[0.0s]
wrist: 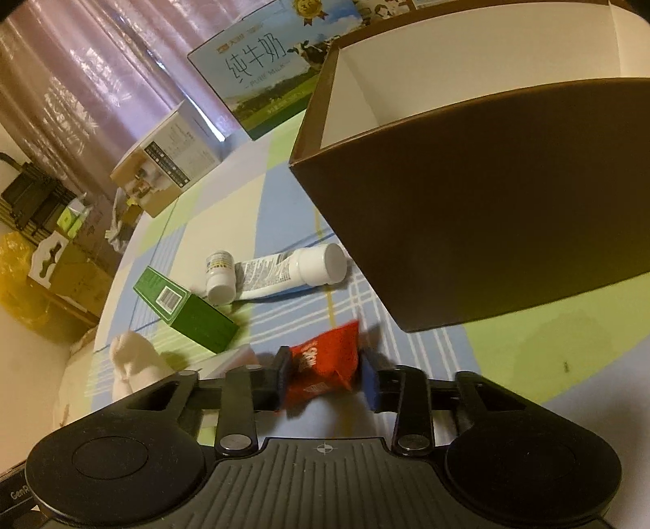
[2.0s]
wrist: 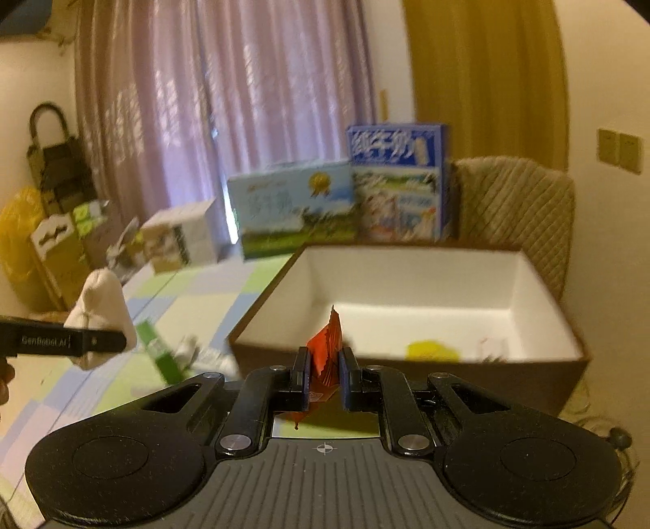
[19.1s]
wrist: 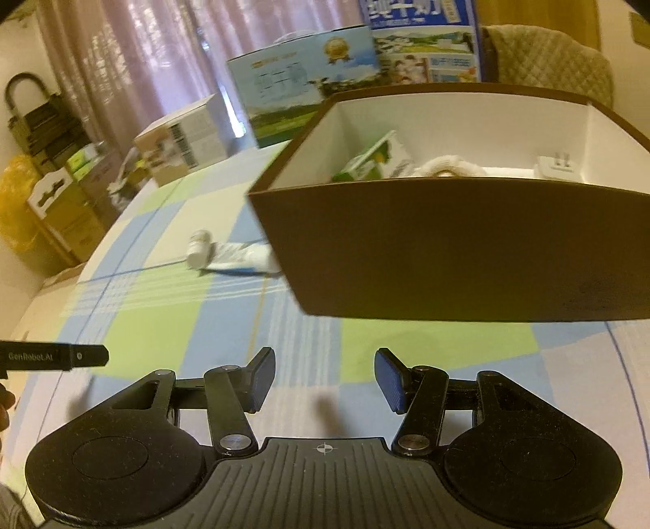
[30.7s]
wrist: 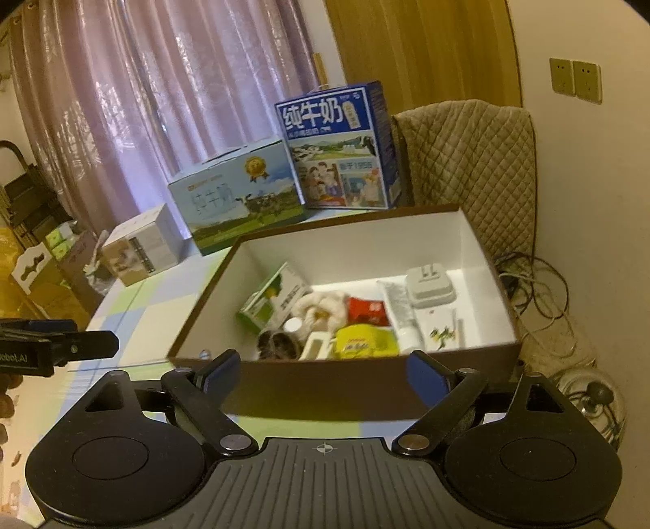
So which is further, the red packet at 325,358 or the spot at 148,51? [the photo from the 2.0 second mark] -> the spot at 148,51
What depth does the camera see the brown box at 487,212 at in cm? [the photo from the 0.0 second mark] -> 9.0 cm
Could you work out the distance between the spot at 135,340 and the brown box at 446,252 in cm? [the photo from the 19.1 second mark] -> 31.8 cm
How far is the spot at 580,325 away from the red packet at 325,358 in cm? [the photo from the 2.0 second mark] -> 96.9 cm
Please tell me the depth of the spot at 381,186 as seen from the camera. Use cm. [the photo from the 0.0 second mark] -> 8.8 cm
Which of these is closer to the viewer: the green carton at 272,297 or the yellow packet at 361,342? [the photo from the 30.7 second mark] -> the yellow packet
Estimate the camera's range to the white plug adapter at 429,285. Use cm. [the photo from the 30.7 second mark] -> 40.4 cm
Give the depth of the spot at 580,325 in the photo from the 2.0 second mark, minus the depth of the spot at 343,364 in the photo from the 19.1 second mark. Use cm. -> 46.0 cm
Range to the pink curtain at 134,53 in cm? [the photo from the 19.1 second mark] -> 103.5 cm
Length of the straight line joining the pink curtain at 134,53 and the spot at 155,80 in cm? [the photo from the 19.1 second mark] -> 22.9 cm
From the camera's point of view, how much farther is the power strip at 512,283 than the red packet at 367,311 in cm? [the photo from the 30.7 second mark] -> 38.8 cm
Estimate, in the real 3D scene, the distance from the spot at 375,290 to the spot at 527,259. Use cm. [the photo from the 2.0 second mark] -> 24.5 cm
